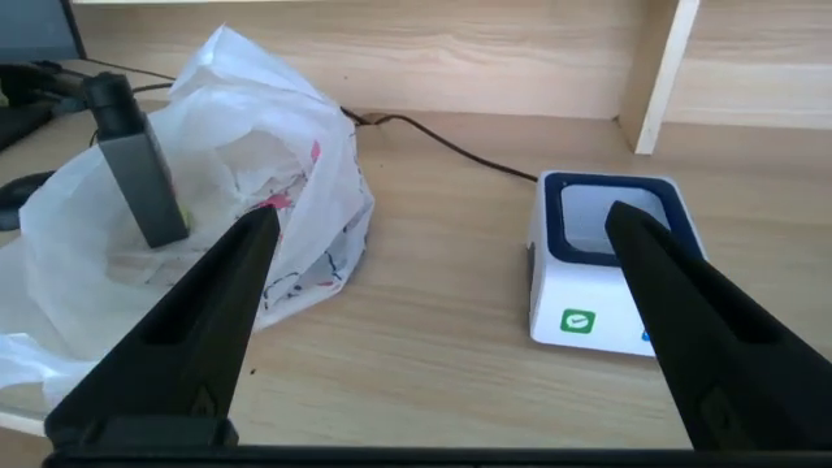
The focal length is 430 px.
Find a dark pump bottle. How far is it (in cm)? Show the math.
Position in the image: (137, 164)
Edges: (100, 73), (167, 243)
Size in the image = √((167 − 100)² + (243 − 73)²) = 183 px
True size ≈ 12.9 cm
Depth = focal length × true size ÷ size in the image = 430 × 12.9 ÷ 183 = 30.3 cm
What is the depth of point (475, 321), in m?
0.284
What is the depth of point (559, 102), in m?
0.543
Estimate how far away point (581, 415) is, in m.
0.230
